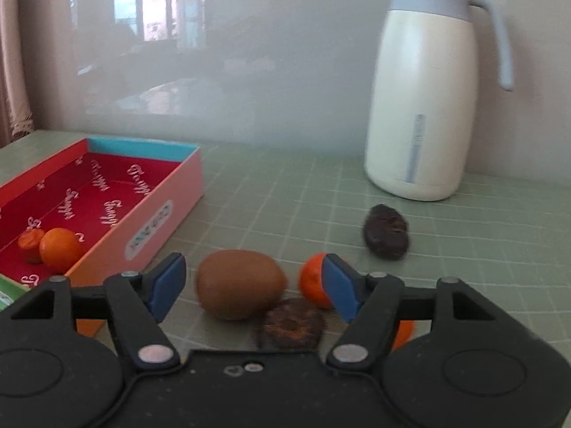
- Suppose the white thermos jug gets flicked horizontally so it leaves the picture as soon as possible. Does it go left or right?
- right
- If the true camera distance of the dark wrinkled fruit seen at 292,325 were mistakenly recorded as the distance of the white thermos jug, would the recorded value for the white thermos jug be too low or too high?
- too low
- In image pixel coordinates, with x growing rightward, does the dark wrinkled fruit seen at 292,325 have a smaller x value than the white thermos jug?
- yes
- If someone said the white thermos jug is farther from the camera than the dark wrinkled fruit seen at 292,325, would they be right or wrong?
- right
